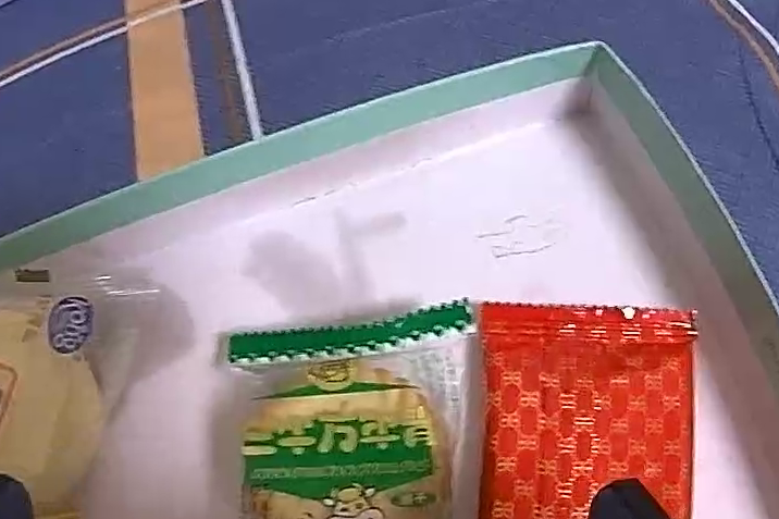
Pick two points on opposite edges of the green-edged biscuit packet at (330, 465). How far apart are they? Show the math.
Actual size: about 5.2 cm
Edges: (243, 471), (463, 458)
Size in pixels = sqrt((463 - 243)^2 + (471 - 458)^2) = 220 px
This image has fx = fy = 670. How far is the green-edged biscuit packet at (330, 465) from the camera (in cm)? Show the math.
Distance = focal length * actual size / size in pixels = 670 * 5.2 / 220 = 15.8 cm
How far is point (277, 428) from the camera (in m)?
0.158
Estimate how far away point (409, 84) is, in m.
0.227
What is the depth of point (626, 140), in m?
0.186
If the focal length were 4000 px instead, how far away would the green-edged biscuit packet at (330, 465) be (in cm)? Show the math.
Distance = focal length * actual size / size in pixels = 4000 * 5.2 / 220 = 94.5 cm
